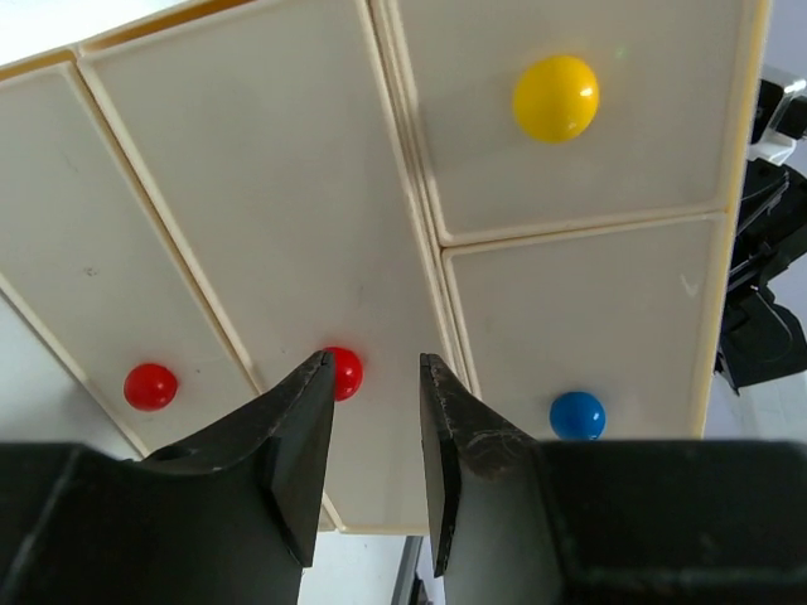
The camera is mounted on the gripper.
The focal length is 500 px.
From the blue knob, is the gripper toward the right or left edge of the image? Left.
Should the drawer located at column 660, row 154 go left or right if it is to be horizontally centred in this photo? Left.
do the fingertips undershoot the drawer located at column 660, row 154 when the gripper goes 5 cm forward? No.
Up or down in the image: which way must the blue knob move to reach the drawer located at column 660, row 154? Up.
